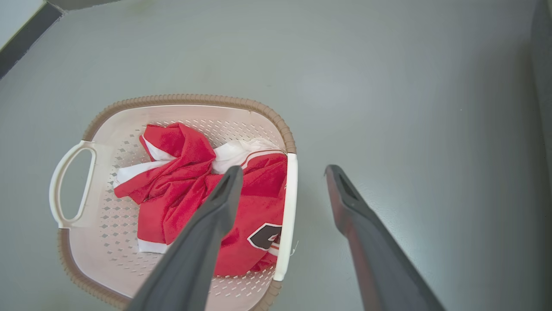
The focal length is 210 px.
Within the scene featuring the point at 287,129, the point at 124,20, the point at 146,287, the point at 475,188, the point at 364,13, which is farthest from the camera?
the point at 124,20

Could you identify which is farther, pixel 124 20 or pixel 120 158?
pixel 124 20

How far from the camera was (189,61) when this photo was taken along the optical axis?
0.467m

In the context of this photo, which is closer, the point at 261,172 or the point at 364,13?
the point at 261,172

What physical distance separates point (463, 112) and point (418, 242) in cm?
20.2

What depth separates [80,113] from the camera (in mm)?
516

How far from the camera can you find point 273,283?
0.191 metres

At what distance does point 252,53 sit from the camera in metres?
0.428

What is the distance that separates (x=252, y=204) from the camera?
276 mm

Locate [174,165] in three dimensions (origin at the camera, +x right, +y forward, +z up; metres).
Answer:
(-0.149, 0.309, -0.017)

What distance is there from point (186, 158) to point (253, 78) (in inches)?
8.09

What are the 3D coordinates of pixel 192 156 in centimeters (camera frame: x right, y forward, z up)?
(-12.3, 31.3, -0.4)

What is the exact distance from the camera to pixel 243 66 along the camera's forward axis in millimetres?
426

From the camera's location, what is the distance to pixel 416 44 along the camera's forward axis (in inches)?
13.75

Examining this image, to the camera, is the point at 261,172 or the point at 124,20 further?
the point at 124,20

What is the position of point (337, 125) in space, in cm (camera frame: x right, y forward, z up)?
(10.3, 34.6, 4.6)

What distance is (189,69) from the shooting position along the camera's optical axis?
46.1 centimetres

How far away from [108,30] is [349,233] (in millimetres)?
810

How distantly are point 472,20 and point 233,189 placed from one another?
49.0 cm

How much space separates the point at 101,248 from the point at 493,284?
50.8cm

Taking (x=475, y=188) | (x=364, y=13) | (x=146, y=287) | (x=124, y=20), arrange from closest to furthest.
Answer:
1. (x=146, y=287)
2. (x=475, y=188)
3. (x=364, y=13)
4. (x=124, y=20)

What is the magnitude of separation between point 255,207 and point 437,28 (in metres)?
0.422

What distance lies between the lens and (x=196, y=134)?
1.036 ft
